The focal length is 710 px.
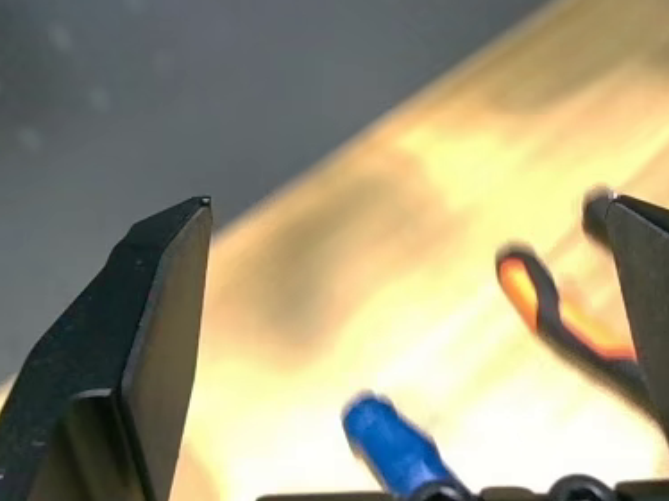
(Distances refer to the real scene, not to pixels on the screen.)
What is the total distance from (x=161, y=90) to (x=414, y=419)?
0.138 metres

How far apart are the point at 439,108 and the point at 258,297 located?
0.122 m

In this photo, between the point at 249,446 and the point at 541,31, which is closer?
the point at 249,446

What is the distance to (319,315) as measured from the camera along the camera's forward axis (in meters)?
0.268

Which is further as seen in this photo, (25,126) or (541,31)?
(541,31)

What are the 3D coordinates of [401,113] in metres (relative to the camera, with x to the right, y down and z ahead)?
(0.031, -0.063, 0.319)

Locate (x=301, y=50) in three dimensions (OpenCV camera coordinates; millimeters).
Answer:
(-12, -74, 256)

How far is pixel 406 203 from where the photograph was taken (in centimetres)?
29.2

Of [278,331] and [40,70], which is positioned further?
[278,331]

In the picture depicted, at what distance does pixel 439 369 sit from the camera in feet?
0.815

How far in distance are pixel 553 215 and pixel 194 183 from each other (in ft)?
0.465

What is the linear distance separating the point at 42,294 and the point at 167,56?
0.314 feet

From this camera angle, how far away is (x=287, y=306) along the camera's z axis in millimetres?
272

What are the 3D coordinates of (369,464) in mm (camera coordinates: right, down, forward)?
(11, 68, 229)

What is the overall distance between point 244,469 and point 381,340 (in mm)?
64

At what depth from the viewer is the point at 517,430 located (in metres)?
0.231

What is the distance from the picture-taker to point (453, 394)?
24.2cm

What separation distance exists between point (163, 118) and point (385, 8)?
9.7 centimetres

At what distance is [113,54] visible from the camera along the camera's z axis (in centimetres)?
21.3

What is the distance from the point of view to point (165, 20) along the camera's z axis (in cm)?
21.5

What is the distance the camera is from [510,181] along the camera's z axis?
0.954 feet
